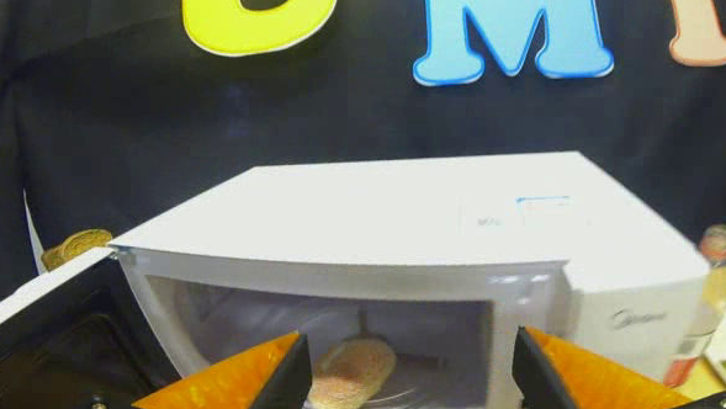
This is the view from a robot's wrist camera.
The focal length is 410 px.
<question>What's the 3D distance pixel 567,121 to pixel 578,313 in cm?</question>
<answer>53.4</answer>
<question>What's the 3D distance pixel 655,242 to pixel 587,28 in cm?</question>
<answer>54.7</answer>
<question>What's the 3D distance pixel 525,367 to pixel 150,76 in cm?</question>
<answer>77.9</answer>
